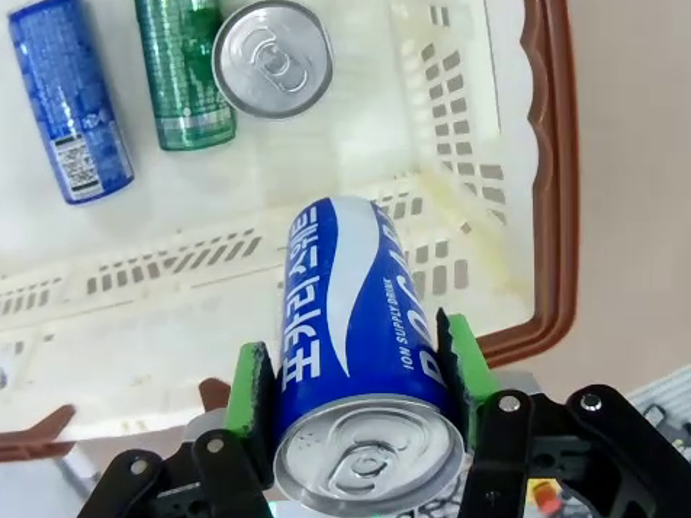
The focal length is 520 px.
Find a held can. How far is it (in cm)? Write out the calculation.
Location: (353, 328)
Edge pixels: (280, 357), (434, 357)
Size in pixels = 434 − 280 = 154 px
Physical size ≈ 4.1 cm
Depth = focal length × physical size / size in pixels = 520 × 4.1 / 154 = 13.8 cm
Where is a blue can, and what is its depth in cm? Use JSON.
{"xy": [71, 96], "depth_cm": 28.0}
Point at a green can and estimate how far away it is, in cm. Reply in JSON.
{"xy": [182, 38], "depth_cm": 27.8}
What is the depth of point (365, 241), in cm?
16.5
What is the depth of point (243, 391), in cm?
12.0
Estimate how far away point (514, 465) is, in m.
0.08
